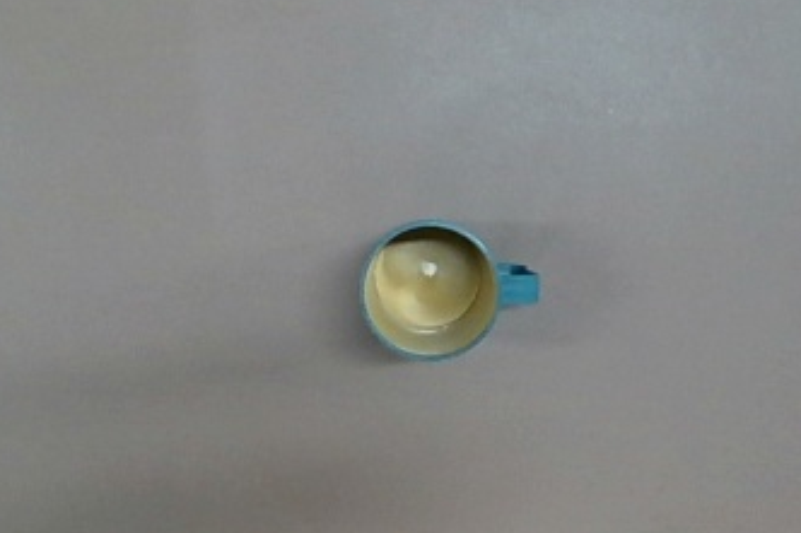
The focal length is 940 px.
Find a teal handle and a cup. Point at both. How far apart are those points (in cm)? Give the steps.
Teal handle: pixel (517, 280), depth ≈ 61.1 cm
Cup: pixel (435, 288), depth ≈ 63.0 cm
Difference in the image plane ≈ 5.3 cm
Depth difference = 63.0 − 61.1 = 1.9 cm
Total distance = √(difference in the image plane² + depth difference²) = √(5.3² + 1.9²) = 5.6 cm
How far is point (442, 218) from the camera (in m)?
0.631
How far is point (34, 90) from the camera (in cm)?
61.7
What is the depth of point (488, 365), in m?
0.648
